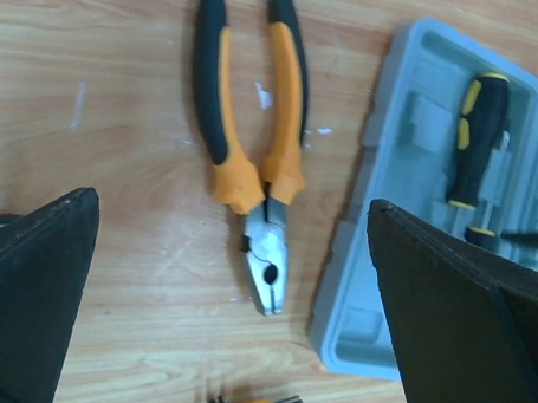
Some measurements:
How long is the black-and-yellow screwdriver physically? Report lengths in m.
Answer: About 0.085 m, I think.
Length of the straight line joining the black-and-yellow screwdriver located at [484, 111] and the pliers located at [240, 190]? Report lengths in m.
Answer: 0.162 m
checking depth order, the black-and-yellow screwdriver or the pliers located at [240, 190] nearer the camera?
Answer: The pliers is the nearer one.
